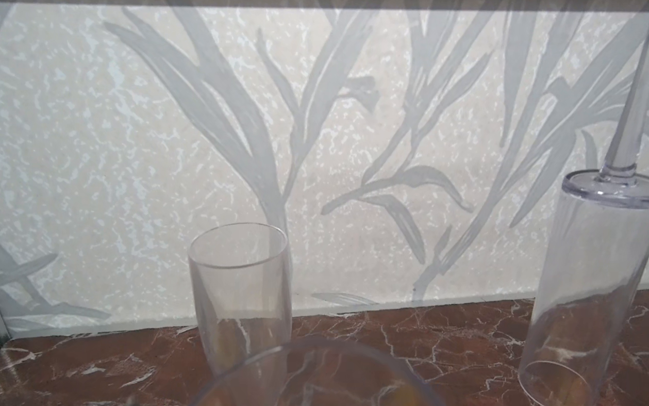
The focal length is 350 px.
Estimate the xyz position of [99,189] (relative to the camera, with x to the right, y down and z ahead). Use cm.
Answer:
(-27.3, -1.5, 41.2)

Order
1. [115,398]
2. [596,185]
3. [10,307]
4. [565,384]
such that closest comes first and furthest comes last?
[596,185] < [565,384] < [115,398] < [10,307]

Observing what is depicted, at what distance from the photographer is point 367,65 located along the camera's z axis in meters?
0.419

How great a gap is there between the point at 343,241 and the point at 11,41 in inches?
16.59

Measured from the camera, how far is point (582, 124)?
1.592 ft

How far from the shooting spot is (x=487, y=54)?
0.437m

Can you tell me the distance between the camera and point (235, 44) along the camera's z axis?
1.280 feet

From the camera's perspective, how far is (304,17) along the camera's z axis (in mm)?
393

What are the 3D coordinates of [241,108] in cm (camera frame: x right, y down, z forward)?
(-9.8, -10.2, 41.1)

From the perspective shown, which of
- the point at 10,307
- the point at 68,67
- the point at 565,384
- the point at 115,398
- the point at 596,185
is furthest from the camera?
the point at 10,307

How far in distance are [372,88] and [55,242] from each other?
0.432m

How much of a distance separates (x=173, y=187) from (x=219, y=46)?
0.162 metres

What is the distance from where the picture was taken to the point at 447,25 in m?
0.420

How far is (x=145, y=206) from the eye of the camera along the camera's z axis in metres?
0.427

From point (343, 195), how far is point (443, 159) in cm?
13.9

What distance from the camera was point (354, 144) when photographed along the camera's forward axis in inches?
17.56

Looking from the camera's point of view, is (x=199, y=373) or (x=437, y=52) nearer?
(x=199, y=373)

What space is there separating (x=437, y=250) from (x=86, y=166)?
0.471 metres

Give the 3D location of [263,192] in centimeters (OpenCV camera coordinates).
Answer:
(-7.9, -1.1, 44.6)

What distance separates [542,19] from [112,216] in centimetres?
56.3

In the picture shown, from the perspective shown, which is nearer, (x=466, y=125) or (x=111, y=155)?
(x=111, y=155)

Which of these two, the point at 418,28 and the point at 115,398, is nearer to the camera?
the point at 115,398

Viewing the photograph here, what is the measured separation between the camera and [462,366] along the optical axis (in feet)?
1.257
